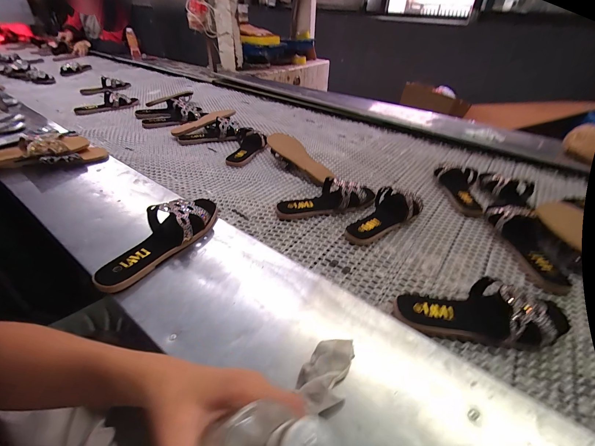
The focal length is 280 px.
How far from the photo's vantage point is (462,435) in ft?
0.983

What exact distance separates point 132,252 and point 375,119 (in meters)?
1.047

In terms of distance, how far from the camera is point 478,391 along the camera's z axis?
0.335 metres

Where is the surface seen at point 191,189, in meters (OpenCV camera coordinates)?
(-0.278, -0.088, 0.726)

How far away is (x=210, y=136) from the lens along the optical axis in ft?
3.308

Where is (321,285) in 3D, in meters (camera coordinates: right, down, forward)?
(0.039, 0.104, 0.459)

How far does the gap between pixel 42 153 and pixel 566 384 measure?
118.0 cm

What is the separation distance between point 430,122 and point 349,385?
1.112m

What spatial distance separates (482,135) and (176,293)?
1.122 metres

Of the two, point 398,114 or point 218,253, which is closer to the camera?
point 218,253

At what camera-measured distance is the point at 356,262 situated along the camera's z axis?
1.743 ft

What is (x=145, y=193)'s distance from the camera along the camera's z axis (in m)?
0.667

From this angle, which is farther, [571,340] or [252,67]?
[252,67]

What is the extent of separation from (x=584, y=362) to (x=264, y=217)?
0.580 meters

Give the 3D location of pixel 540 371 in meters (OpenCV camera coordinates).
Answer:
(0.332, 0.202, 0.376)

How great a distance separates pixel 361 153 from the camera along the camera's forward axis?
37.02 inches

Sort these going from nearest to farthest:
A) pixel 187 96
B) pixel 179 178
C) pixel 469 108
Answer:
pixel 179 178 → pixel 187 96 → pixel 469 108

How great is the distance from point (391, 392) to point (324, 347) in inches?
3.61

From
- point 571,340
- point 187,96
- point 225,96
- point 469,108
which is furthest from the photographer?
point 469,108

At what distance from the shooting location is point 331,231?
603 millimetres

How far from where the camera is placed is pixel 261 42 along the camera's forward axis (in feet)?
6.592

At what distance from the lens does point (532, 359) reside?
388mm

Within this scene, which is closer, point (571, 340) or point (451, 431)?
point (451, 431)
